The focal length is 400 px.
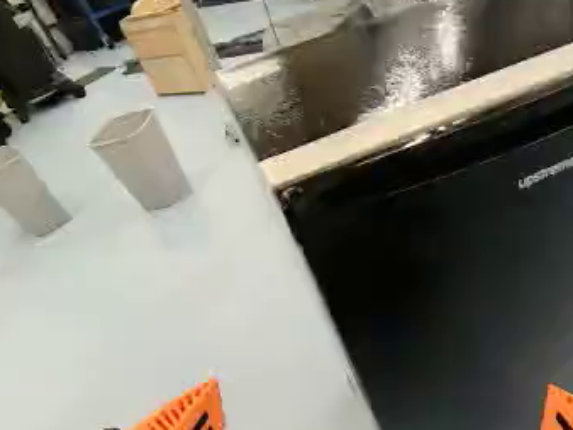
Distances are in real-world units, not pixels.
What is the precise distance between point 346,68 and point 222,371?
95.6 centimetres

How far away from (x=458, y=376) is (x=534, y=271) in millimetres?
164

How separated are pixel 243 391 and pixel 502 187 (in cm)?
97.5

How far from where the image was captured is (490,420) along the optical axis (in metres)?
0.54

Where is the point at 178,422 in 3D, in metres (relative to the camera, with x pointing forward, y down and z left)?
(0.147, 0.075, 0.039)

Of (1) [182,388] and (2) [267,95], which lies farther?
(1) [182,388]

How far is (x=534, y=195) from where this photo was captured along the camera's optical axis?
0.34 metres

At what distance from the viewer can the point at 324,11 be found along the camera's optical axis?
4.97 metres

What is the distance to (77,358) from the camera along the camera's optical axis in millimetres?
1468

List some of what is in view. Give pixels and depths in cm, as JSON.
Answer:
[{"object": "pale strip", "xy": [475, 100], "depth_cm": 34.5}]

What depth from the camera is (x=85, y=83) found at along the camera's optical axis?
17.206 ft

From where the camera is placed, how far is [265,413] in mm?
1014

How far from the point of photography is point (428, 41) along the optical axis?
0.51m

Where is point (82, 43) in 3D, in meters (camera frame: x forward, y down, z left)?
(6.782, -2.192, 2.604)

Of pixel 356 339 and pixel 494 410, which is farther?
pixel 494 410

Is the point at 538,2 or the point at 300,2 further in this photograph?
the point at 300,2

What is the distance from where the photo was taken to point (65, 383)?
1.38 meters

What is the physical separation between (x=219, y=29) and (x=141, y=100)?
2.38 metres
